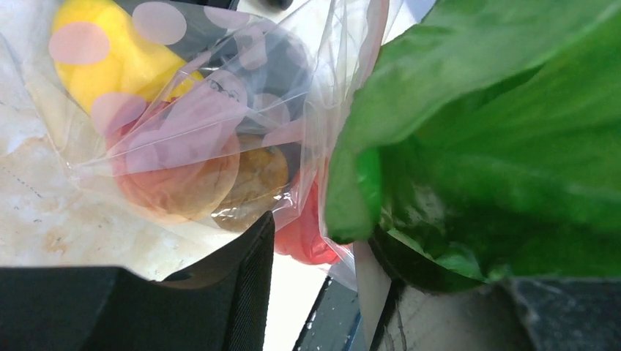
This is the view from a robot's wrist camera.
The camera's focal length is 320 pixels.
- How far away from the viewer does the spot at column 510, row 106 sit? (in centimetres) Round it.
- That's 8 centimetres.
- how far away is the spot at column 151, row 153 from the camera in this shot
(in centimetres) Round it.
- Its depth is about 16 centimetres.
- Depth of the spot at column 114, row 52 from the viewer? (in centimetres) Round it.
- 16 centimetres from the camera.
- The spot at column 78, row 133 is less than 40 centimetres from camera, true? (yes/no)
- Yes
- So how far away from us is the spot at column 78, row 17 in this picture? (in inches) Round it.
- Roughly 6 inches from the viewpoint.
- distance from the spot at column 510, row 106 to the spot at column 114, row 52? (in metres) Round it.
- Approximately 0.18 metres.
